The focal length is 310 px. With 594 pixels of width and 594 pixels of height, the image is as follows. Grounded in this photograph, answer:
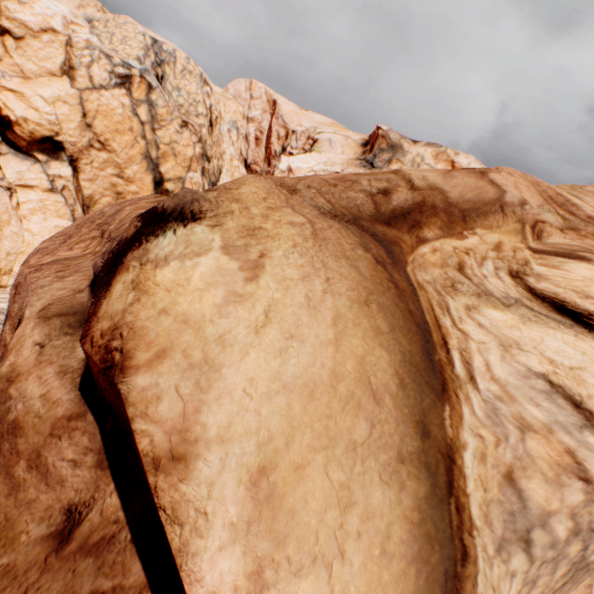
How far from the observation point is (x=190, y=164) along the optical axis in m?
30.3

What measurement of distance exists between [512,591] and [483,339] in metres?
2.07

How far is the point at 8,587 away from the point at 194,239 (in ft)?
13.1

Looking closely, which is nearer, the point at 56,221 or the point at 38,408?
the point at 38,408

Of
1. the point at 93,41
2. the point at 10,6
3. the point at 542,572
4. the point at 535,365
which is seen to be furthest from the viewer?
the point at 93,41

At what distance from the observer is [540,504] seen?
214 centimetres

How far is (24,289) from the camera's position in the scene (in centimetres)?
679

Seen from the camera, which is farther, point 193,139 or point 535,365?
point 193,139

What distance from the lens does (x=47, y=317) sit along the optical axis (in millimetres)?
5520

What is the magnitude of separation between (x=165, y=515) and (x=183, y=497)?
0.12 metres

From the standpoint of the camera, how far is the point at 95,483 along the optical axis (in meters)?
3.77

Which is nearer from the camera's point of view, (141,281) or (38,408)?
(141,281)

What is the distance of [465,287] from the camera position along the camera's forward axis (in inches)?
169

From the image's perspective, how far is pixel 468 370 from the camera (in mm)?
2941

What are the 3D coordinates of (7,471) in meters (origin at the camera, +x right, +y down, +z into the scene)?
(-3.67, 2.21, 3.95)

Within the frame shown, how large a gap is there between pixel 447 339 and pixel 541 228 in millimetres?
4668

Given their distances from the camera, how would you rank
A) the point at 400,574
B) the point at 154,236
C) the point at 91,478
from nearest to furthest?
the point at 400,574, the point at 154,236, the point at 91,478

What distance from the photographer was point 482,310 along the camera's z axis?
396 centimetres

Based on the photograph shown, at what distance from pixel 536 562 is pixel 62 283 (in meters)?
7.86

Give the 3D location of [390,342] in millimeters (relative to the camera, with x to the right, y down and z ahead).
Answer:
(800, 392, 2640)

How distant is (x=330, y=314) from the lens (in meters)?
2.59

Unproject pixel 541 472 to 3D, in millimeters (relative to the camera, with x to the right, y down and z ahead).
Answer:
(1821, 1309, 2275)

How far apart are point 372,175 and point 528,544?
5978 mm
